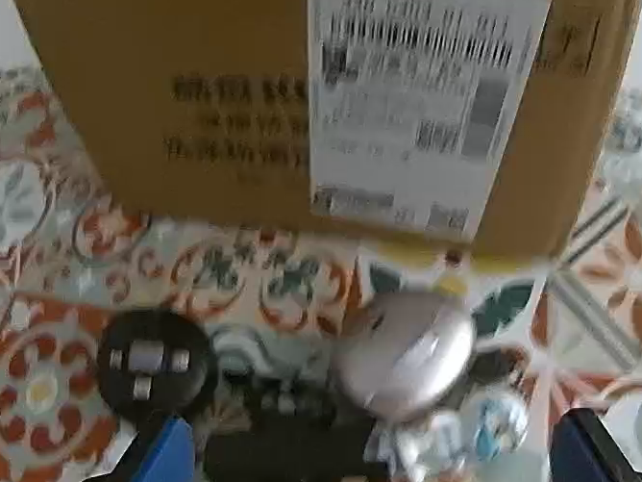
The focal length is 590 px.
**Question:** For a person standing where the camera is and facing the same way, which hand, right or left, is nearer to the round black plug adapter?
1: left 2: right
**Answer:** 1

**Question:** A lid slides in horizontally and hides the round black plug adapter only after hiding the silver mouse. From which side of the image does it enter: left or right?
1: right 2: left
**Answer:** 1

